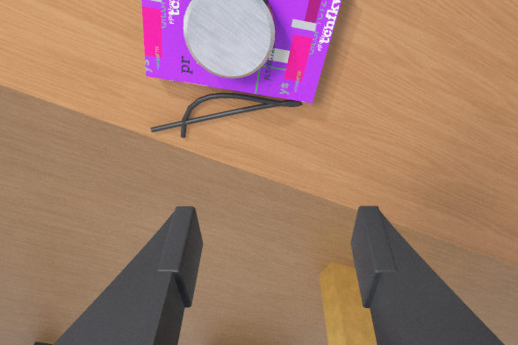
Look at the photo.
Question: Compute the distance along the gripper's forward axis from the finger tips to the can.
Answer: 10.1 inches

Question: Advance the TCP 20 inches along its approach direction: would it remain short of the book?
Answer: no

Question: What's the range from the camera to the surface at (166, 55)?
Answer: 14.8 inches

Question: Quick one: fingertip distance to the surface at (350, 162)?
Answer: 15.9 inches

